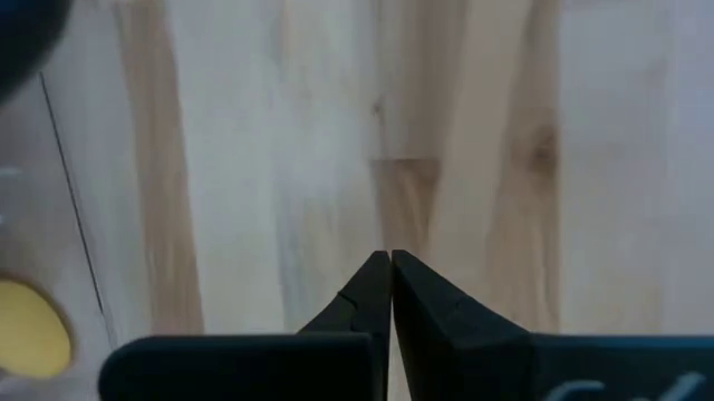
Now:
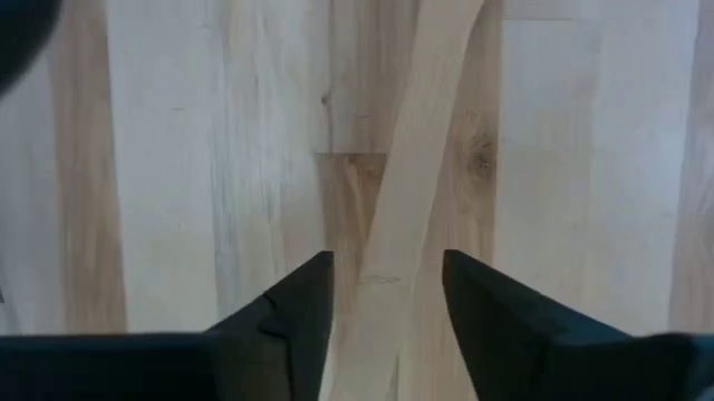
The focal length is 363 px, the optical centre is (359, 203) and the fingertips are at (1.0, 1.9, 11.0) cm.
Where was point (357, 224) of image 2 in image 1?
[414, 228]
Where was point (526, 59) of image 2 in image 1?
[585, 49]
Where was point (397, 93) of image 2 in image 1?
[449, 96]
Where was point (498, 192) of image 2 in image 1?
[560, 191]
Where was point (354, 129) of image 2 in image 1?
[407, 135]
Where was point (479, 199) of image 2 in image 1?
[541, 198]
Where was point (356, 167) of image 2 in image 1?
[411, 173]
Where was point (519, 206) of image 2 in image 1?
[585, 203]
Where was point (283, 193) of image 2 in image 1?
[341, 200]
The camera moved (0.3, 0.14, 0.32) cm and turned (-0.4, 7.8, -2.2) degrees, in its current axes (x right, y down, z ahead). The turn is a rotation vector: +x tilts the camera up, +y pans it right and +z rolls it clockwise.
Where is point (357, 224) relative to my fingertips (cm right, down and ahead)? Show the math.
Match in image 1: (414, 228)
Lens distortion: small
With the camera's turn undone = (414, 228) rotated by (0.4, -7.8, 2.2) degrees = (363, 226)
Shift in x = 363 - 357 = 6 px, too small to triangulate
Depth by eye ≈ 16.9 cm
Right of the camera = (x - centre x) · depth / focal length = (357 - 359) · 16.9 / 363 = -0.1 cm
Down from the camera = (y - centre y) · depth / focal length = (224 - 203) · 16.9 / 363 = 1.0 cm
From the fingertips = (right, down, depth) - fingertips = (-0.1, 1.0, 16.9) - (1.0, 1.9, 11.0) = (-1.1, -0.9, 5.9) cm
Between the fingers? no
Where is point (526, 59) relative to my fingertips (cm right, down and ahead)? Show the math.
Match in image 1: (585, 49)
Lens distortion: small
With the camera's turn undone = (585, 49) rotated by (0.4, -7.8, 2.2) degrees = (527, 64)
Shift in y = 64 - 59 = 5 px, too small to triangulate
Depth by eye ≈ 16.1 cm
Right of the camera = (x - centre x) · depth / focal length = (526 - 359) · 16.1 / 363 = 7.4 cm
Down from the camera = (y - centre y) · depth / focal length = (59 - 203) · 16.1 / 363 = -6.4 cm
From the fingertips = (right, down, depth) - fingertips = (7.4, -6.4, 16.1) - (1.0, 1.9, 11.0) = (6.4, -8.3, 5.1) cm
Between the fingers? no
